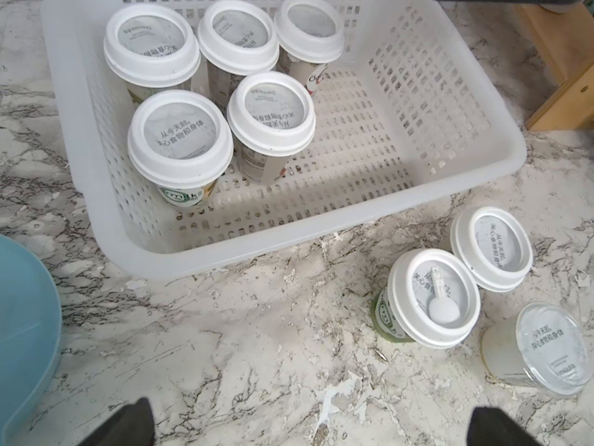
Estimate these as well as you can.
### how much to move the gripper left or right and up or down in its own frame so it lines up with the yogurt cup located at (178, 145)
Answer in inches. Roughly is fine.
left by 4 / up by 1

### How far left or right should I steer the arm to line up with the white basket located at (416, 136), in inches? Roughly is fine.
right by 5

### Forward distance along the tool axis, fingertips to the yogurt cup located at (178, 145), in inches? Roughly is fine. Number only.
7

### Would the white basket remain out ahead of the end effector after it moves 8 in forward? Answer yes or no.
yes

